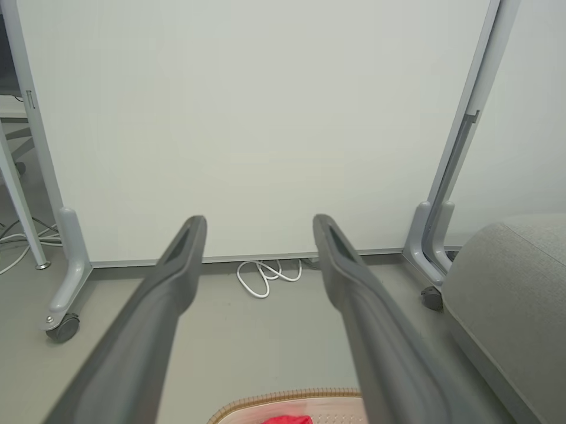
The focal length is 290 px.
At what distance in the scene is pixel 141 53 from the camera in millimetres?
541

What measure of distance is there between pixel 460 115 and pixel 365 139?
258mm

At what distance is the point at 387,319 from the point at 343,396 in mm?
451

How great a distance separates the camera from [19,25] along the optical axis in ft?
1.566

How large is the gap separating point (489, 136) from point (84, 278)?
44.42 inches

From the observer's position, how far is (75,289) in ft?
2.195

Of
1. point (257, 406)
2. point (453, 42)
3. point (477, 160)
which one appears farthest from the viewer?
point (477, 160)

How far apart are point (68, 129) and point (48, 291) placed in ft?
1.523

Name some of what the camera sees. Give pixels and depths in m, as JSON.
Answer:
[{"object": "seat", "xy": [557, 306], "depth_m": 0.437}]

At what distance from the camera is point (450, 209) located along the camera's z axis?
876 mm

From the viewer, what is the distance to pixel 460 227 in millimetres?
931

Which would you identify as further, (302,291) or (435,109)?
(302,291)

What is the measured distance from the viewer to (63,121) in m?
0.570

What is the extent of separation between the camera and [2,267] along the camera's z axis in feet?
2.625

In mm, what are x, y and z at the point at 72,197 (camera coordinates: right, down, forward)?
(-501, -34, 654)

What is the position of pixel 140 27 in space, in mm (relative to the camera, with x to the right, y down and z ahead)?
(-273, -355, 520)

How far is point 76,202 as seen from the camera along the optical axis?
662 millimetres
